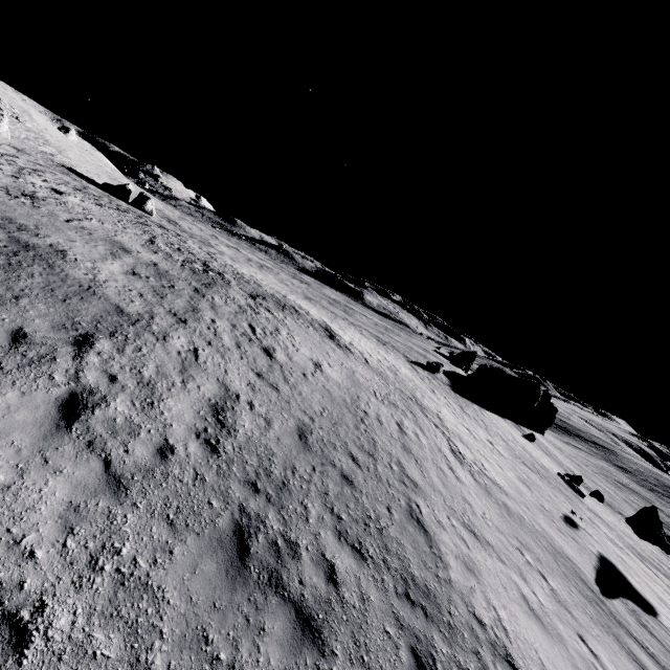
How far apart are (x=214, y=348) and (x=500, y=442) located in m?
27.4

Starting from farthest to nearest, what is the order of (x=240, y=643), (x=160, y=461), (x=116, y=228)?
(x=116, y=228), (x=160, y=461), (x=240, y=643)

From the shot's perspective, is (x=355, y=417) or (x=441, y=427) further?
(x=441, y=427)

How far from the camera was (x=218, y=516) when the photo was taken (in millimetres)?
6473

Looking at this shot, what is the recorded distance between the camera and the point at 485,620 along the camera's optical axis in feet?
26.4

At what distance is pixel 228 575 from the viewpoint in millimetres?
5672

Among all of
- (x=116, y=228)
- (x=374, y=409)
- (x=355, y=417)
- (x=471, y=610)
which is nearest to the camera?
(x=471, y=610)

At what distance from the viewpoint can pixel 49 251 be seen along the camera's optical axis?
36.3ft

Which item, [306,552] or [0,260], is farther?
[0,260]

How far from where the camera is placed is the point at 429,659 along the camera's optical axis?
20.9 feet

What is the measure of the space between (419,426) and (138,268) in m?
15.5

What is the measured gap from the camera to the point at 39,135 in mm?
43656

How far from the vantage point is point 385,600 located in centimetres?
692

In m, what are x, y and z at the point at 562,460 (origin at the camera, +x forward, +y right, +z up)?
(50.31, 34.20, -18.79)

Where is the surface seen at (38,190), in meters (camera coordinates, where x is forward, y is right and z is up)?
(17.42, -15.43, 7.54)

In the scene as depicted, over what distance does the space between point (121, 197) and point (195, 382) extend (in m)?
42.0

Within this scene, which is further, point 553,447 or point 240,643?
point 553,447

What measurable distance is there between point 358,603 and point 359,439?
19.2 ft

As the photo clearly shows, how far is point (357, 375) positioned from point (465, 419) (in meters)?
14.3

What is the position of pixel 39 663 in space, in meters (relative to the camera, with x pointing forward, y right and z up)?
(3.77, -3.33, -3.69)

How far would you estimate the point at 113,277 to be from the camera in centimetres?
1218

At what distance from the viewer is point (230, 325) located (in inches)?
573

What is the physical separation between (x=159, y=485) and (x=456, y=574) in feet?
25.7
